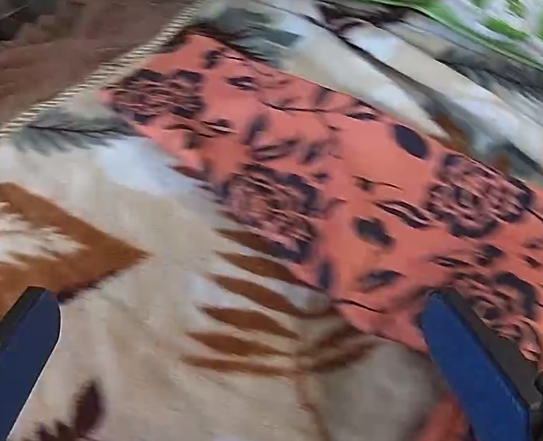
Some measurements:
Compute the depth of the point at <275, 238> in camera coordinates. It's about 23.9cm away.
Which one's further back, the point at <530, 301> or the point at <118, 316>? The point at <118, 316> is farther.
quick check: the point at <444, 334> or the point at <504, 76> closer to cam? The closer one is the point at <444, 334>.
